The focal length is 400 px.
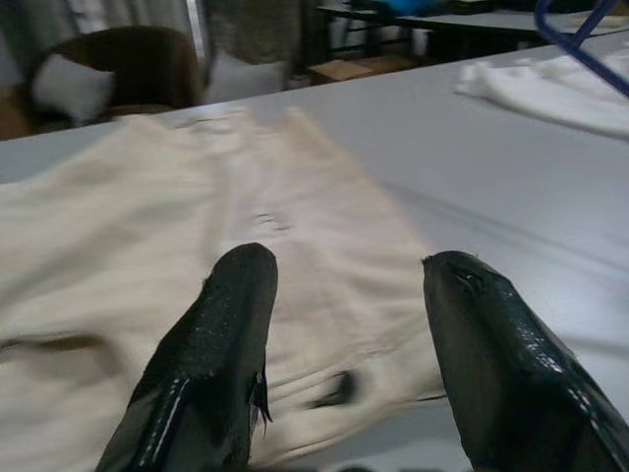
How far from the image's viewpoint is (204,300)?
0.071 metres

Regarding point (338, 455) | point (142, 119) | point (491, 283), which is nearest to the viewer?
point (491, 283)

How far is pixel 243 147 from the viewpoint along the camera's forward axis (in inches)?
17.13

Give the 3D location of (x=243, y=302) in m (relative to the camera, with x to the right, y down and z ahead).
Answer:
(-0.013, 0.012, 0.071)

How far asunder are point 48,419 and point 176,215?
0.156 metres

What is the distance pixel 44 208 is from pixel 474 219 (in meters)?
0.313

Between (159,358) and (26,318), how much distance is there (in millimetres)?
187

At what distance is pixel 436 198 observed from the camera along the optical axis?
0.354 m

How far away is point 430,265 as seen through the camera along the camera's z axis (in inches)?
3.74

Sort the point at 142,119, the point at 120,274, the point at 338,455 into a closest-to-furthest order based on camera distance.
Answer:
the point at 338,455
the point at 120,274
the point at 142,119

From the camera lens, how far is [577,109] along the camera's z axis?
0.497 metres

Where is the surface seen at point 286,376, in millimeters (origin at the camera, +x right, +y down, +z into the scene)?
(-15, 69, 194)

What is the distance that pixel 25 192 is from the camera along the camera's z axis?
269 millimetres

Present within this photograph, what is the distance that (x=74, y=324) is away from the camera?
204mm

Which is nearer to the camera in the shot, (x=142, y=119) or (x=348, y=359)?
(x=348, y=359)

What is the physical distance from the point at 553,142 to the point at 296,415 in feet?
1.404

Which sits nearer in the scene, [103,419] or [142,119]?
[103,419]

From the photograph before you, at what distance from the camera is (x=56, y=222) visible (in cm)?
25.5

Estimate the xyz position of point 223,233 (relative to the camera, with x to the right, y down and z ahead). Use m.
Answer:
(-0.066, 0.000, 0.282)

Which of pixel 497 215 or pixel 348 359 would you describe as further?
pixel 497 215

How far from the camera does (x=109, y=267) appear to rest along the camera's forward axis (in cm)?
24.9

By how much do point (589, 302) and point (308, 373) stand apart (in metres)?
0.175

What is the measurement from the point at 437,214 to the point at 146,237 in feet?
0.742
